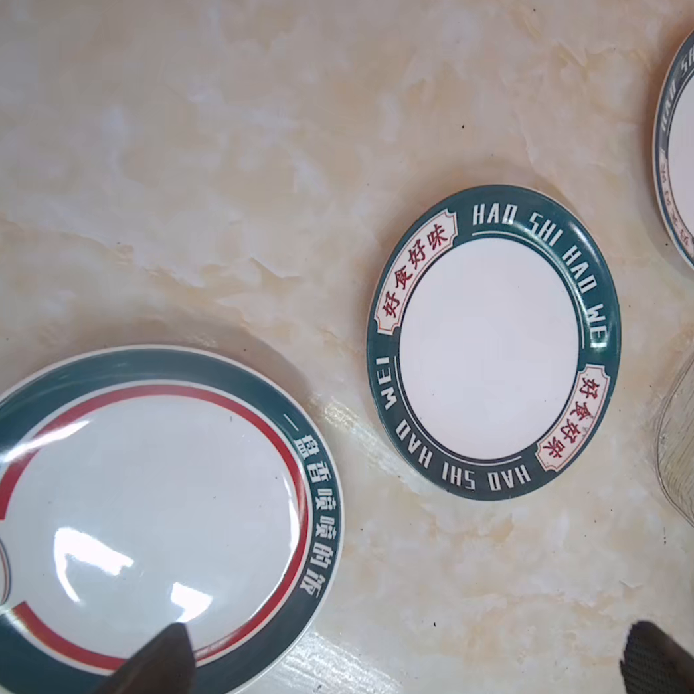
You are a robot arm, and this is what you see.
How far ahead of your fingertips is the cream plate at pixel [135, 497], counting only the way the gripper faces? 12.2 centimetres
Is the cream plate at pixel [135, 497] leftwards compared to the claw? yes
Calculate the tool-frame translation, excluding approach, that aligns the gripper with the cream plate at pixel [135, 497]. left 14.0 centimetres / down 6.2 centimetres
